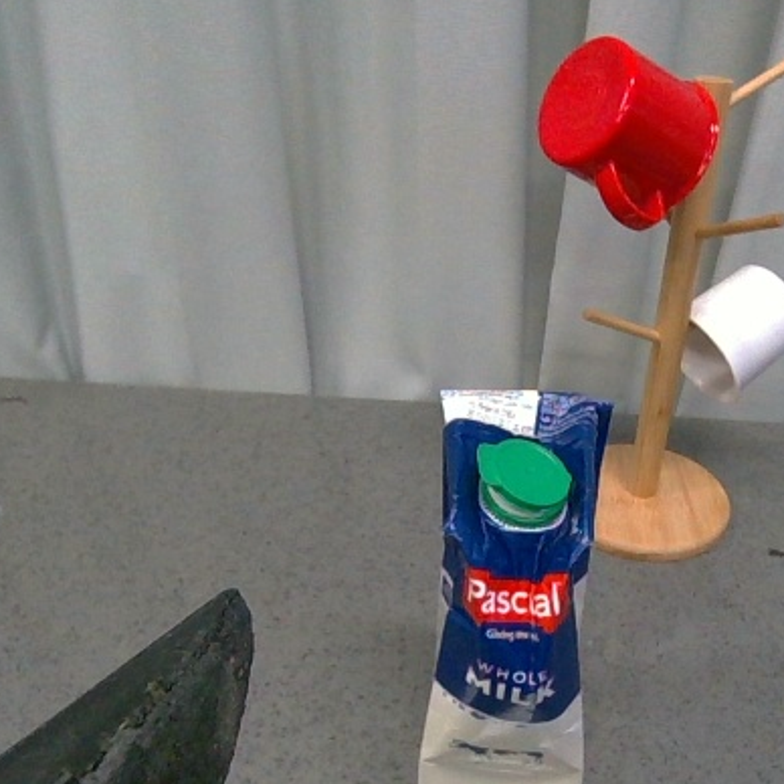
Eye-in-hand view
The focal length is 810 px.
[request] My camera shows the milk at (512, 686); should I move up or down in this frame to point straight at it?
(A) up
(B) down
[reply] B
[request] How far ahead along the tool axis is the milk from the TCP?
(A) 28.2 centimeters
(B) 3.0 centimeters
(C) 6.4 centimeters
(D) 13.4 centimeters
[reply] D
[request] How far does the milk sit to either side of the jaws?
[reply] left by 0.8 centimeters
